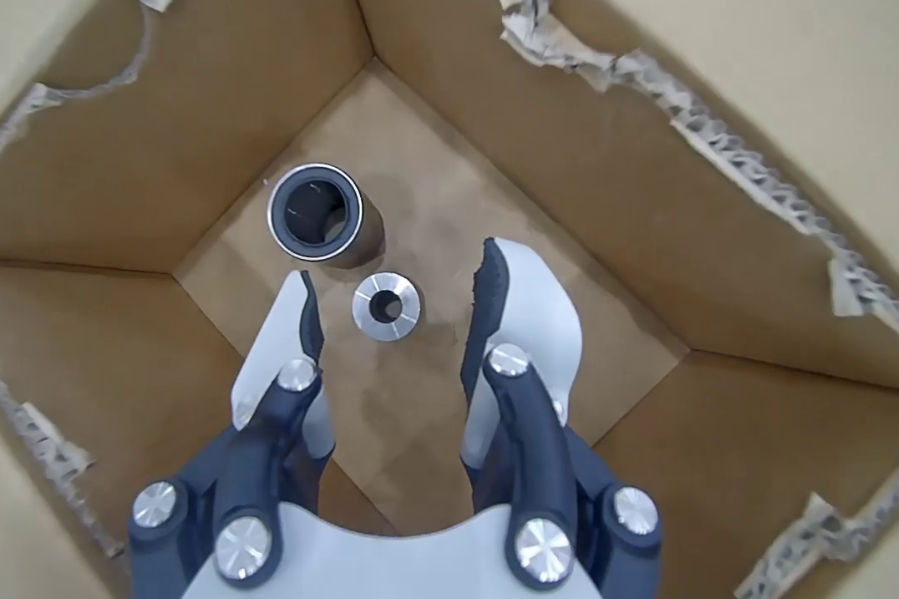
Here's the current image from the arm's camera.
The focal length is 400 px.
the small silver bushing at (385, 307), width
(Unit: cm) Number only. 3.8
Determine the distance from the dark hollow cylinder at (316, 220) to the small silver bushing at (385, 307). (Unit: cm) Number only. 6.4
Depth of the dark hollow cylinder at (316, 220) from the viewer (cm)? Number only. 23.1
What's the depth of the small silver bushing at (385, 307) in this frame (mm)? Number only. 229
